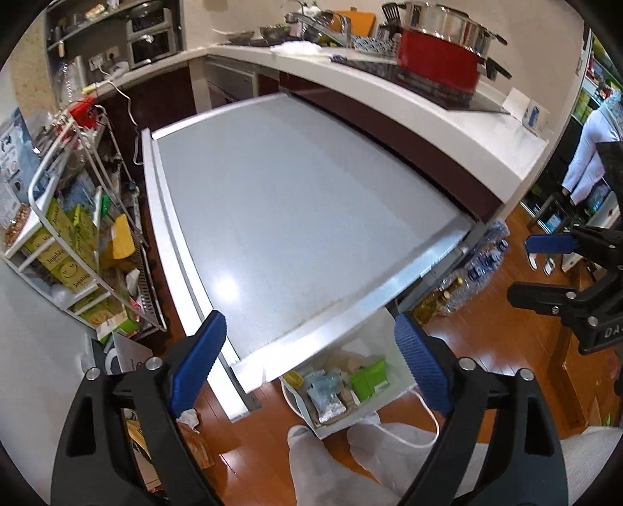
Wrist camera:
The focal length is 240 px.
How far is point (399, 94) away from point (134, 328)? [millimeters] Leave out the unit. 885
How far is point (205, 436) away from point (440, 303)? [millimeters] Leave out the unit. 988
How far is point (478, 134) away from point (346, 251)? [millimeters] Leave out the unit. 246
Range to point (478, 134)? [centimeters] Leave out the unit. 23.0
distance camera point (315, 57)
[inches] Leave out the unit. 16.5
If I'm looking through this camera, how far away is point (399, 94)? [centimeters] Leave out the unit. 27.0
